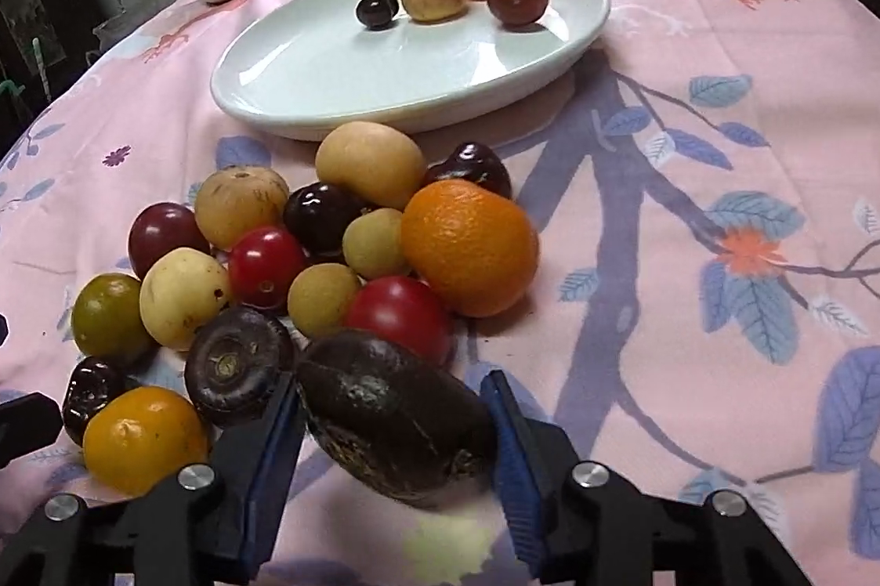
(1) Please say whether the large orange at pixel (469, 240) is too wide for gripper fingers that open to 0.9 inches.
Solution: Yes.
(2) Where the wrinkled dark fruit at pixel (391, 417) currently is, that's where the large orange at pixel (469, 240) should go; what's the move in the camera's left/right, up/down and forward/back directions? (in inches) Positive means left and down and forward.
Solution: (+0.8, +1.5, -1.6)
